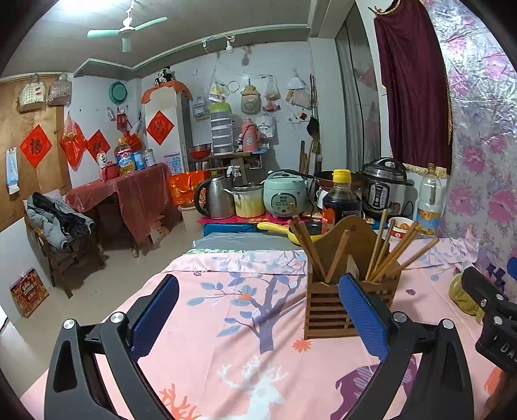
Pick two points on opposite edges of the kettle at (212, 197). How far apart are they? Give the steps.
Real size: about 22.0 cm
Endpoints: (210, 178), (216, 219)
Size in the image = sqrt((216 - 210)^2 + (219 - 178)^2) = 41 px
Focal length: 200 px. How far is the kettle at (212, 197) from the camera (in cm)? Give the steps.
Depth = focal length * real size / size in the image = 200 * 22.0 / 41 = 107.3 cm
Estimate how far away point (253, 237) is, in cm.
79.0
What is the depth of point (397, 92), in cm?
71.6
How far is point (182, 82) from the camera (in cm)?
192.6
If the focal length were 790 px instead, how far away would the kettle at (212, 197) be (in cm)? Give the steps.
Depth = focal length * real size / size in the image = 790 * 22.0 / 41 = 423.9 cm
